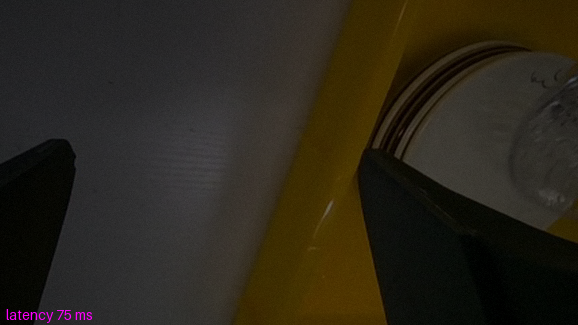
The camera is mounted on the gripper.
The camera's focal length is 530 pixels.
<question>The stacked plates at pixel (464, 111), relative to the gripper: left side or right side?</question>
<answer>right</answer>
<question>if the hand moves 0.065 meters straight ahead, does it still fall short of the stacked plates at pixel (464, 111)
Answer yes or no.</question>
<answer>Yes</answer>
